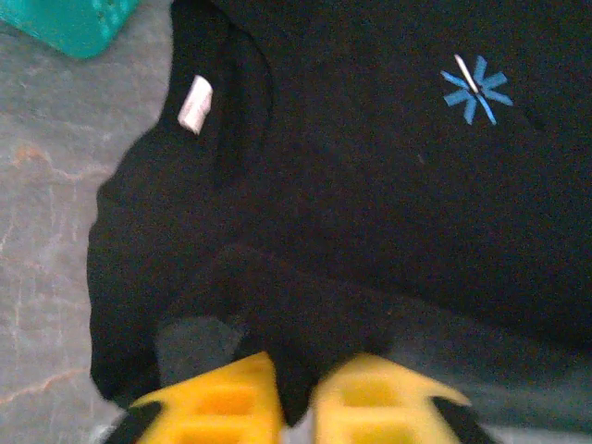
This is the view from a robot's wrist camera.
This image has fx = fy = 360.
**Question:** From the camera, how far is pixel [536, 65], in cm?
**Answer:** Approximately 28.2 cm

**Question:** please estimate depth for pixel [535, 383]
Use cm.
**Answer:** Approximately 21.7 cm

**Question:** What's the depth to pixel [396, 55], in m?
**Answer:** Approximately 0.266 m

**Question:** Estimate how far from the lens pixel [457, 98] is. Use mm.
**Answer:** Approximately 266 mm

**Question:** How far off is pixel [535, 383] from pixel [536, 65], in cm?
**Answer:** Approximately 23.4 cm

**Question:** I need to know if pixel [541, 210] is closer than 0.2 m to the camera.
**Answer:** Nope

